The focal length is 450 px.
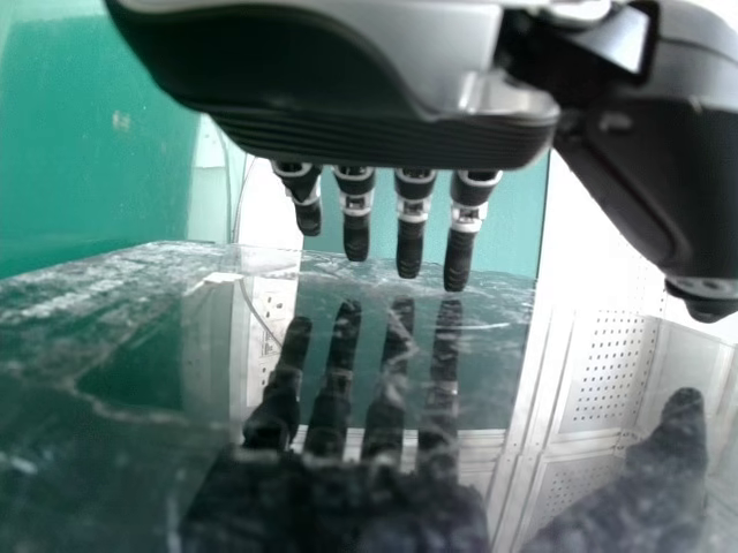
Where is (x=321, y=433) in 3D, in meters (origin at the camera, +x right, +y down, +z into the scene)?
(-0.010, 0.028, 0.072)

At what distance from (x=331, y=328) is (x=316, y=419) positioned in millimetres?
62

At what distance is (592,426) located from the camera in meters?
0.083

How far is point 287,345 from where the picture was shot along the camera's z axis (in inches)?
4.60

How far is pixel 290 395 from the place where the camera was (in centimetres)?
8.6

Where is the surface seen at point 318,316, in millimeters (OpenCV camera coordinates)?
(-21, 17, 153)

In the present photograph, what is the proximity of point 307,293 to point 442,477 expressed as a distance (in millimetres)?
132

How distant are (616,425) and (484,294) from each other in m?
0.152

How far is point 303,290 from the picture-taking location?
189 millimetres

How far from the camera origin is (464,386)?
102 mm

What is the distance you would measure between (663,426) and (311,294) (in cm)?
13.8

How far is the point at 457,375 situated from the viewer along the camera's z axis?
11.0 cm

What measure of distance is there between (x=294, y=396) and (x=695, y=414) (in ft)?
0.310

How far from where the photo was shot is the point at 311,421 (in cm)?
7.6

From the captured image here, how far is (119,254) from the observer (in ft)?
0.739

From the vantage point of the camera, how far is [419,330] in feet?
0.486

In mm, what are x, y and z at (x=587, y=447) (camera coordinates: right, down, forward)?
(39, 34, 74)

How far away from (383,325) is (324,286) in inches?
2.52
